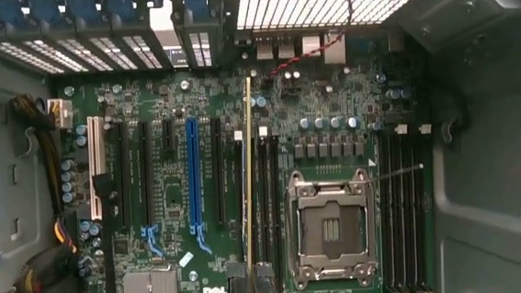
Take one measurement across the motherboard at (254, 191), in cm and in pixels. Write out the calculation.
Real size ≈ 31.6 cm
Opposite edges: (64, 198), (431, 185)
Size in pixels = √((431 − 64)² + (198 − 185)²) = 367 px
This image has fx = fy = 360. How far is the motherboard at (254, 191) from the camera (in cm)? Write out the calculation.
Distance from the camera = focal length × real size ÷ size in pixels = 360 × 31.6 ÷ 367 = 31.0 cm
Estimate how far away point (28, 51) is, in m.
0.23
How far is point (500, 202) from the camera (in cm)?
24.2
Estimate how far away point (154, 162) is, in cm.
31.1
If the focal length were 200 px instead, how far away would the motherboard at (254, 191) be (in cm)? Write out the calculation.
Distance from the camera = focal length × real size ÷ size in pixels = 200 × 31.6 ÷ 367 = 17.2 cm
